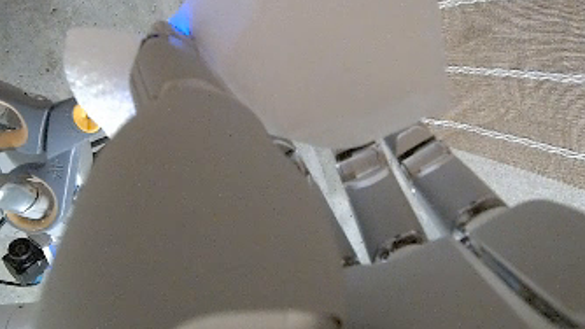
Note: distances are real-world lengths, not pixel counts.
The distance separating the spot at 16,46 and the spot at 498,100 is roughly 0.812 m.
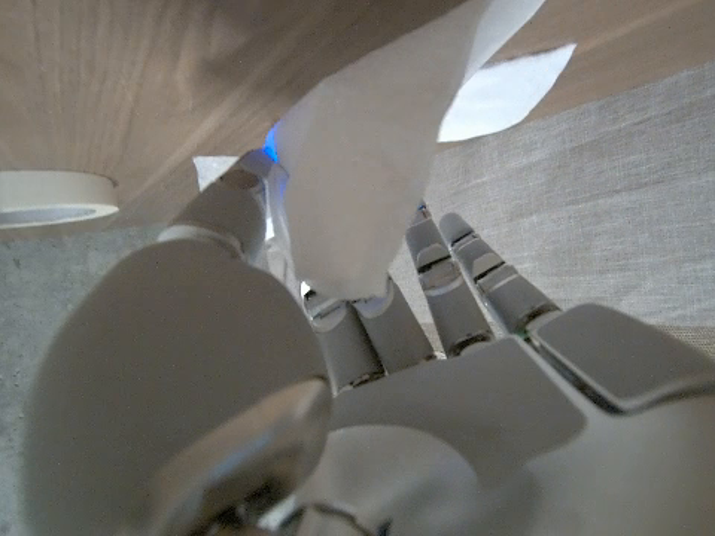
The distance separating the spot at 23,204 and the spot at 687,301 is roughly 0.568 m.
